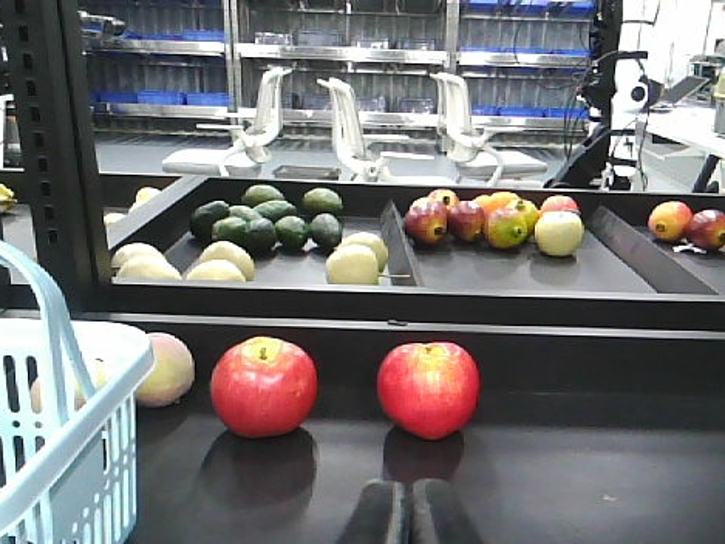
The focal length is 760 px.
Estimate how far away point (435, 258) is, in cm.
130.3
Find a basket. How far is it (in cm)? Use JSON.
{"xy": [23, 487], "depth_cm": 36.4}
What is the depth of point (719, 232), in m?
1.37
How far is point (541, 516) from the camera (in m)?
0.62
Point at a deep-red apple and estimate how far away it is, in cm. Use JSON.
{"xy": [428, 382], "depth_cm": 69.7}
